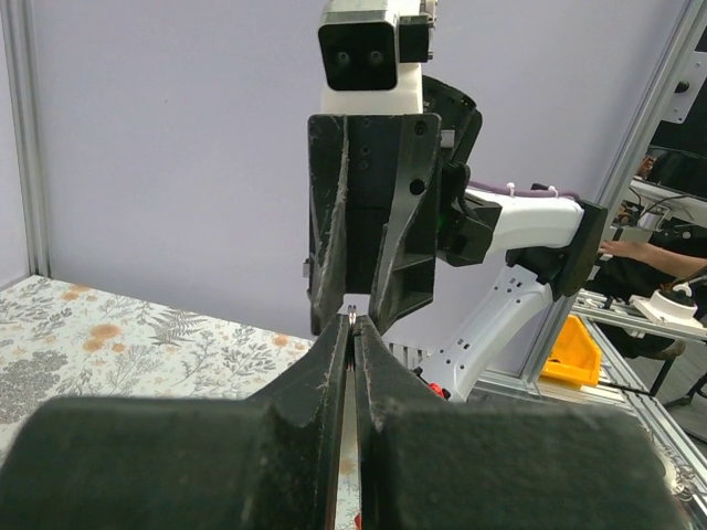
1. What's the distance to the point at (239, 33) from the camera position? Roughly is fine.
The point at (239, 33) lies at roughly 69 cm from the camera.
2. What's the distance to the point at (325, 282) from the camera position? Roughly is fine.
The point at (325, 282) lies at roughly 19 cm from the camera.
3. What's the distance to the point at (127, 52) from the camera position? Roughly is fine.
The point at (127, 52) lies at roughly 72 cm from the camera.
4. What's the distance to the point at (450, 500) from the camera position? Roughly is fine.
The point at (450, 500) lies at roughly 3 cm from the camera.
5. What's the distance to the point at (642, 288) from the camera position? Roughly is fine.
The point at (642, 288) lies at roughly 138 cm from the camera.
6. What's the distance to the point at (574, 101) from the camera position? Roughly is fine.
The point at (574, 101) lies at roughly 68 cm from the camera.
